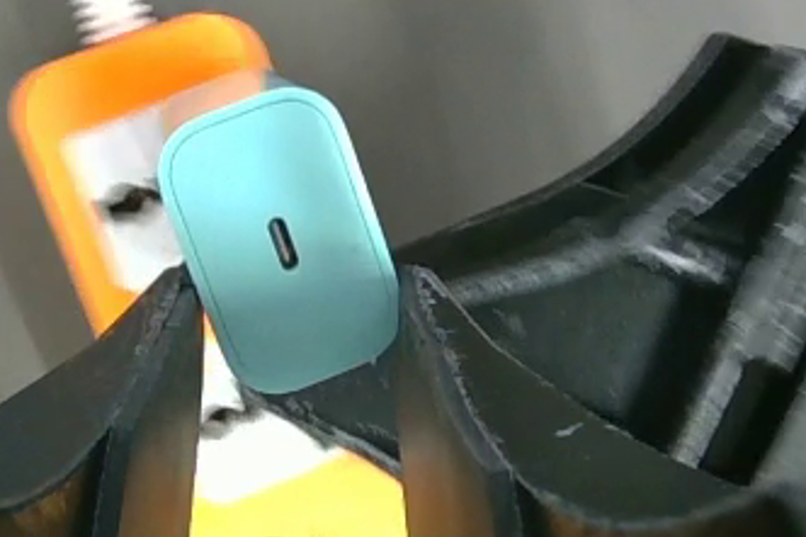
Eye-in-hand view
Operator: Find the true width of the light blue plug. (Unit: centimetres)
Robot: Roughly 2.8 cm
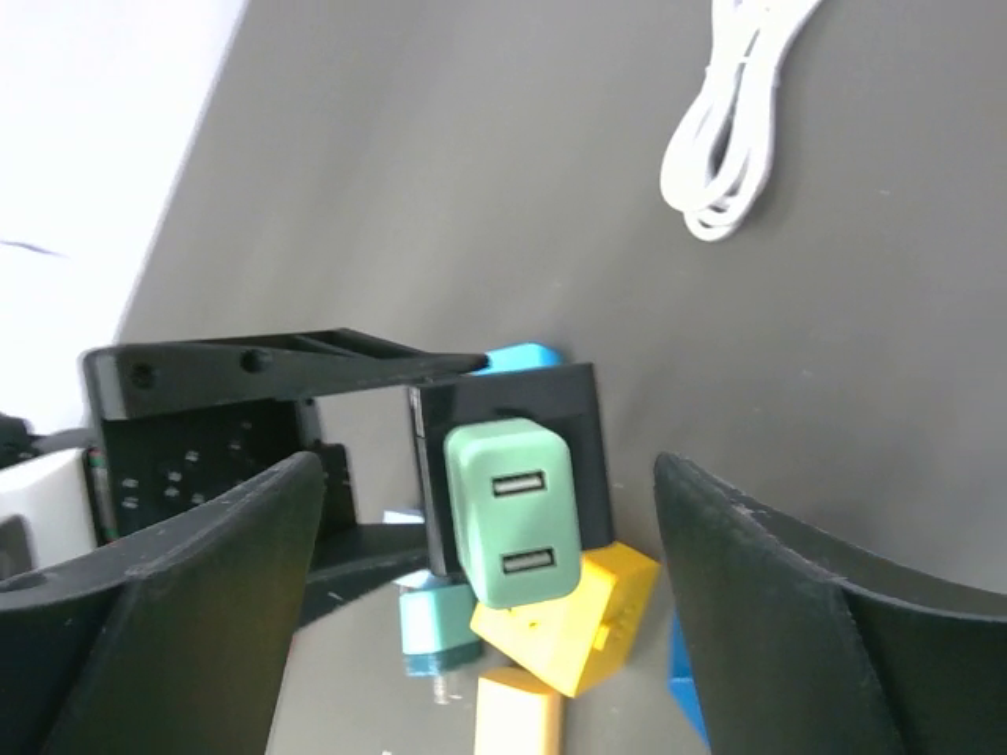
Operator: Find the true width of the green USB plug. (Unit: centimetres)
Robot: Roughly 3.5 cm
